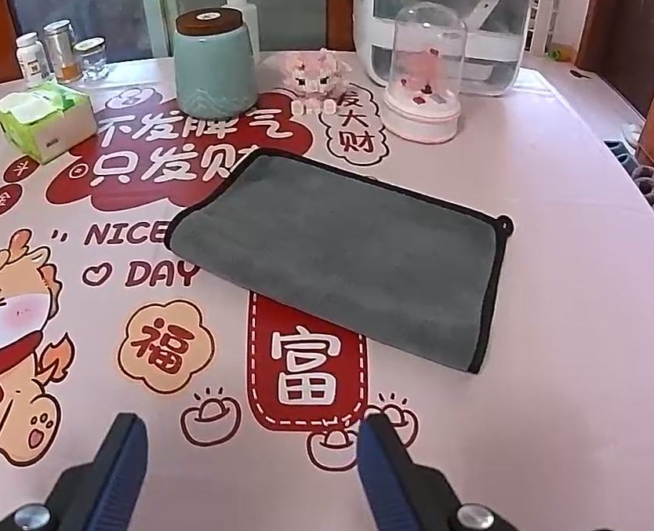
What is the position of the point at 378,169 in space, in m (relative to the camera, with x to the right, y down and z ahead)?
(0.061, -0.111, 0.552)

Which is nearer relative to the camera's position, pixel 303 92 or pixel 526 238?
pixel 526 238

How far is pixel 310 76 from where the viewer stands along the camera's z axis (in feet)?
1.963

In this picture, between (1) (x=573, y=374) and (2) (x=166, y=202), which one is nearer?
(1) (x=573, y=374)

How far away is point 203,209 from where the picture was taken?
45.8 cm

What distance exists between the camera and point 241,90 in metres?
0.600

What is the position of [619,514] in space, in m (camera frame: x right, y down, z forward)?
(0.239, 0.184, 0.289)

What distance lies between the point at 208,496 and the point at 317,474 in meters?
0.076

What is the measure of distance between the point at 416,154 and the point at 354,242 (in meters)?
0.194

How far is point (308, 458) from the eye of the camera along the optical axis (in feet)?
1.042

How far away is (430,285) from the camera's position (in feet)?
1.356

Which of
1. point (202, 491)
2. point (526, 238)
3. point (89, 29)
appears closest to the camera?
point (202, 491)

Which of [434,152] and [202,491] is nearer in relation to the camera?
[202,491]

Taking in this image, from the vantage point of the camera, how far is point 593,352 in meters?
0.391

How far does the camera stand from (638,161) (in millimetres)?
1937

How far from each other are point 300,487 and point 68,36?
0.795 metres

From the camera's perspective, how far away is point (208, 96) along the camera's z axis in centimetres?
58.3

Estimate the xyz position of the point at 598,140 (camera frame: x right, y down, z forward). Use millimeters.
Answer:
(437, -201, 658)

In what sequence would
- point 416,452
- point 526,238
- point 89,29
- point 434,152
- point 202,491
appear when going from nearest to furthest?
point 202,491
point 416,452
point 526,238
point 434,152
point 89,29

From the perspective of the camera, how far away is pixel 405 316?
383mm

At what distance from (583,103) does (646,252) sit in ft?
7.893

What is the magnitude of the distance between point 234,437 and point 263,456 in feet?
0.086

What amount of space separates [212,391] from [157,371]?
0.050 metres
